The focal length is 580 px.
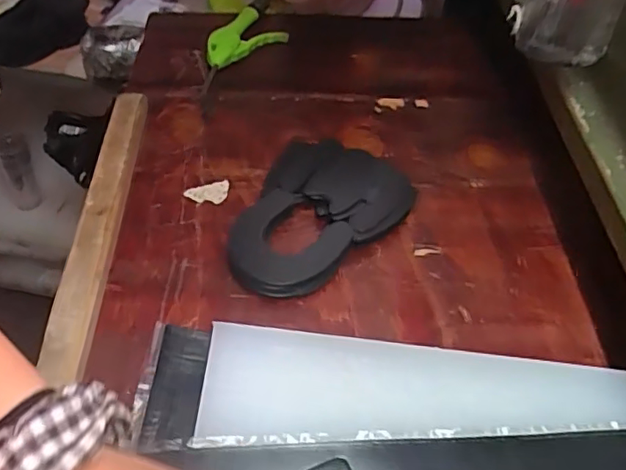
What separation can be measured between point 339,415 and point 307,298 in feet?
0.41

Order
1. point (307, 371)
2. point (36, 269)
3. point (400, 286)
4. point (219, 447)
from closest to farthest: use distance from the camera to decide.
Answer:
point (219, 447)
point (307, 371)
point (400, 286)
point (36, 269)

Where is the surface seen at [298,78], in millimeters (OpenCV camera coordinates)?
(-20, -201, 753)

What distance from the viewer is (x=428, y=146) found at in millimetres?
668

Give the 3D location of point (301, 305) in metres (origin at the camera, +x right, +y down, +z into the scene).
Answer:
(-0.011, 0.060, 0.509)

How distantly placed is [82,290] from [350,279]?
0.23 m

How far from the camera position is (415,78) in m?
0.75

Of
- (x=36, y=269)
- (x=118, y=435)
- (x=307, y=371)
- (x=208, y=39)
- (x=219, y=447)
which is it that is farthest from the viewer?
(x=36, y=269)

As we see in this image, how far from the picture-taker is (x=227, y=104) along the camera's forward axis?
2.191ft

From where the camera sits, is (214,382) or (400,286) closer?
(214,382)

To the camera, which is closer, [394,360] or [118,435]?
[118,435]

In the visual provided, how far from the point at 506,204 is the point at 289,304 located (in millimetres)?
243

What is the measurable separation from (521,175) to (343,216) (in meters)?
0.20

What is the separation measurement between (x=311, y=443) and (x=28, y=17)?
974mm

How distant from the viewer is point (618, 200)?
1.602 feet

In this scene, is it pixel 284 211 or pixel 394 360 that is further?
pixel 284 211

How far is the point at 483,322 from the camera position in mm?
519

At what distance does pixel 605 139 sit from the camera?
53.0 centimetres

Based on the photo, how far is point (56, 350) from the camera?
1.402ft

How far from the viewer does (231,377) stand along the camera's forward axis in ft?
1.38

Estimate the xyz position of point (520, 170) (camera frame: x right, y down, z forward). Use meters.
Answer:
(0.209, -0.067, 0.635)

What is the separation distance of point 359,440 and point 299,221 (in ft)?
0.75

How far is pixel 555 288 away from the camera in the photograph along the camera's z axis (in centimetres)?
54.5
